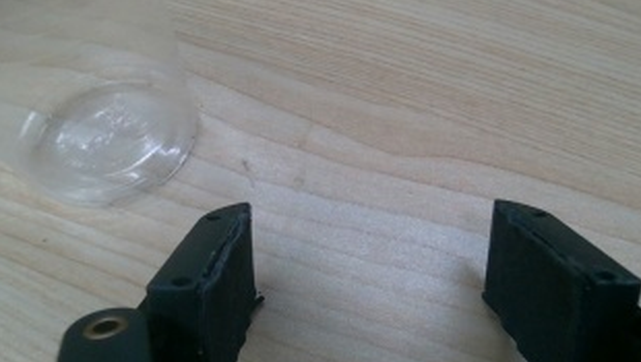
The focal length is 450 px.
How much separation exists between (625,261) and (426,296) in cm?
5.2

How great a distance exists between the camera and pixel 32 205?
0.12 m

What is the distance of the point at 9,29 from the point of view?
16.2 cm

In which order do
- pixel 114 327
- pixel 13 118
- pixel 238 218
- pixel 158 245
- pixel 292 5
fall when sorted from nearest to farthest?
pixel 114 327, pixel 238 218, pixel 158 245, pixel 13 118, pixel 292 5

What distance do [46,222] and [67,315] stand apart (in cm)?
2.8

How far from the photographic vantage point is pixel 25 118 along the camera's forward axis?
0.14m

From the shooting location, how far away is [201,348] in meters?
0.06

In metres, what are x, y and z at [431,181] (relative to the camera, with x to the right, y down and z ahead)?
(0.031, 0.000, 0.123)

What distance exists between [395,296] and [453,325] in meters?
0.01

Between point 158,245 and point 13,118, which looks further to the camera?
point 13,118

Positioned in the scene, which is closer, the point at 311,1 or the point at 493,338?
the point at 493,338

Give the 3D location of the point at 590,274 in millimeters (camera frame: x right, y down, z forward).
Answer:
(39, 13, 63)

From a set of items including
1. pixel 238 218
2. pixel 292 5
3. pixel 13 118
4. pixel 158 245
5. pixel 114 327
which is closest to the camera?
pixel 114 327

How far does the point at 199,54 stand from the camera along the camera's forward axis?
15.4 cm

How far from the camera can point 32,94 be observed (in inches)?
5.62

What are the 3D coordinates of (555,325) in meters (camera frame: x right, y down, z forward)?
(0.037, 0.023, 0.068)

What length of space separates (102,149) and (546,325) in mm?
121

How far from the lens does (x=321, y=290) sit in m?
0.11

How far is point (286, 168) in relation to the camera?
0.416ft

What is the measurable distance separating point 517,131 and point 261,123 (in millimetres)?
76

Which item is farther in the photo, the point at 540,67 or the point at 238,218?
the point at 540,67

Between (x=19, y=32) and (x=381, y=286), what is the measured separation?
0.498ft

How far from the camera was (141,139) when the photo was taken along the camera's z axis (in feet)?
0.44
